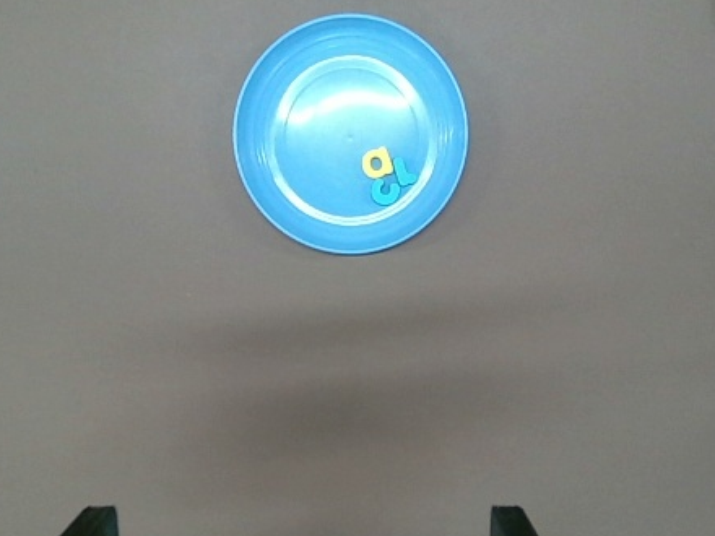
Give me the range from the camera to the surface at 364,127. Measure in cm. about 55.0 centimetres
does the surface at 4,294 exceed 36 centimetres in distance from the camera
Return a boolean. true
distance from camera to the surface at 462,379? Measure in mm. about 588 millimetres
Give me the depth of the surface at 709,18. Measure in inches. about 21.3 inches
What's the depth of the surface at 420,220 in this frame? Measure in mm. about 551 millimetres
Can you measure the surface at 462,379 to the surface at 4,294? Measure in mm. about 433 millimetres
